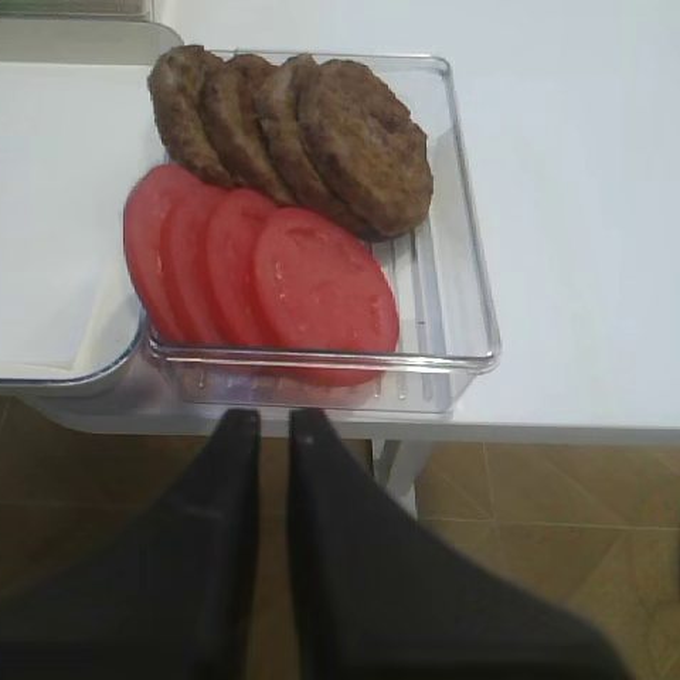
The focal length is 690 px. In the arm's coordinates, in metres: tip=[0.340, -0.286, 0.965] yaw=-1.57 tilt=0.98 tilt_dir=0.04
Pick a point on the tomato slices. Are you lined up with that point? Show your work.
Tomato slices: pixel (262, 276)
Spot straight below the gripper: (297, 630)
Error right in the picture ~ -0.010 m
Error up in the picture ~ 0.120 m
Picture right, in the arm's axes = (cos(yaw), sin(yaw)) = (cos(-1.57), sin(-1.57)) = (0.001, -1.000)
Picture up, in the arm's axes = (-sin(yaw), cos(yaw)) = (1.000, 0.001)
Move = error right * picture right + error up * picture up = -0.010 * (0.001, -1.000) + 0.120 * (1.000, 0.001) = (0.120, 0.010) m
Goal = tip + move = (0.340, -0.286) + (0.120, 0.010) = (0.460, -0.276) m
Distance to move = sqrt(0.120**2 + 0.010**2) = 0.120 m
Lined up (within 0.02 m)? 0.120 >= 0.02, so no
